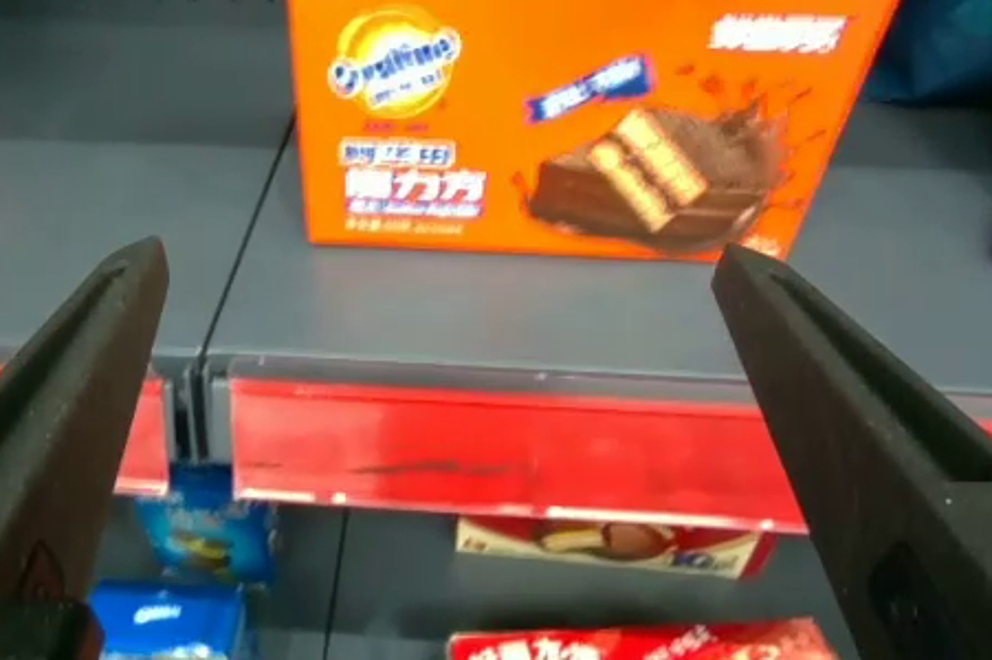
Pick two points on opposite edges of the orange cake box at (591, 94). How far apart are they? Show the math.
True size ≈ 17.6 cm
Edges: (295, 88), (851, 101)
Apparent size = √((851 − 295)² + (101 − 88)²) = 556 px
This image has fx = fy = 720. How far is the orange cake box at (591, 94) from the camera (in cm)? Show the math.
Distance = focal length × true size / apparent size = 720 × 17.6 / 556 = 22.8 cm
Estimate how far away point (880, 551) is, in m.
0.08
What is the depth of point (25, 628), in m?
0.06
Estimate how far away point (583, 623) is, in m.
0.57
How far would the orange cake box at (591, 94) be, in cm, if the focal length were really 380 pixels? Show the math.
Distance = focal length × true size / apparent size = 380 × 17.6 / 556 = 12.0 cm
